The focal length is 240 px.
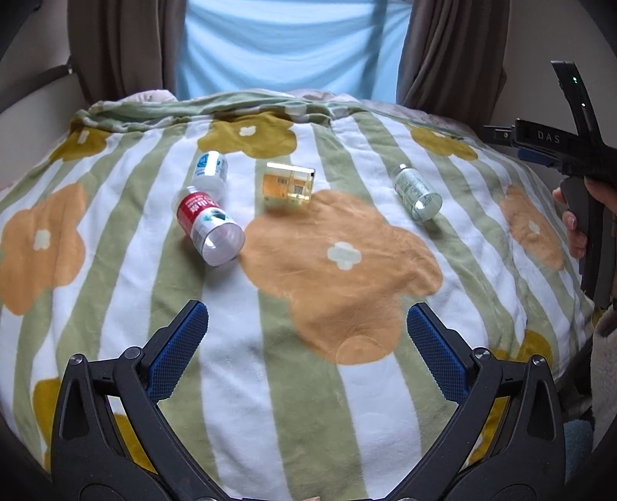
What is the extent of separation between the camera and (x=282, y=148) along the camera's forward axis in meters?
0.508

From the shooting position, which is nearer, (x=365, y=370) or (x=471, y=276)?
(x=365, y=370)

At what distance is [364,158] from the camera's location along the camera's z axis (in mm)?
505

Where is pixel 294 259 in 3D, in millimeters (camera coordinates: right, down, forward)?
(-18, 31, 312)

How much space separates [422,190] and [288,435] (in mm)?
396

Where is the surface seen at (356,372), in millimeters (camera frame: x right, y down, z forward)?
(50, 143, 216)

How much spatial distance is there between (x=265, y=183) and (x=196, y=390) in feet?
0.995

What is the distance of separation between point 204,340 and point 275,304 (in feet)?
0.297

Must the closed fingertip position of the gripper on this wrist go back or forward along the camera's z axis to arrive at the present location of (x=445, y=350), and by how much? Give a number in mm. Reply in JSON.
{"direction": "back", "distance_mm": 59}

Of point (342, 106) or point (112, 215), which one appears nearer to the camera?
point (112, 215)

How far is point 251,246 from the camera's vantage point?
319 millimetres

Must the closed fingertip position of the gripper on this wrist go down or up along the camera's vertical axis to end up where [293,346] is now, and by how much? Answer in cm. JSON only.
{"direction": "down", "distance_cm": 8.1}

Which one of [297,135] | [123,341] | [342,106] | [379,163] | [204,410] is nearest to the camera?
[204,410]

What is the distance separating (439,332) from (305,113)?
64.8 cm

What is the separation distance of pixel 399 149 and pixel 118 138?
0.766m

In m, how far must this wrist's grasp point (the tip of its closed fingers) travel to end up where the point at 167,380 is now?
0.086

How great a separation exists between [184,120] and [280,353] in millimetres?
662

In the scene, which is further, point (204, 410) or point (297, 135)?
point (297, 135)

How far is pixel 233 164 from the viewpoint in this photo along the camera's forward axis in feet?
1.478

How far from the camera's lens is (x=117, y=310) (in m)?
0.217

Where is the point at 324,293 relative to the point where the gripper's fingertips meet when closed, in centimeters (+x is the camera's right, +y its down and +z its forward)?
(1.9, 3.4, 14.9)

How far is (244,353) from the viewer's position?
0.711ft

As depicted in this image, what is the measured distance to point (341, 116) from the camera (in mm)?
644

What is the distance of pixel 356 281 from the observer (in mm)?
294

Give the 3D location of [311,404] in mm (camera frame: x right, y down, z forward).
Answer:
(2, 163, 187)

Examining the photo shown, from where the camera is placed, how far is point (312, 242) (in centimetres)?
33.8

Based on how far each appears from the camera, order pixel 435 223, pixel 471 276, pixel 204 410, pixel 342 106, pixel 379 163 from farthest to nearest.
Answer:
pixel 342 106
pixel 379 163
pixel 435 223
pixel 471 276
pixel 204 410
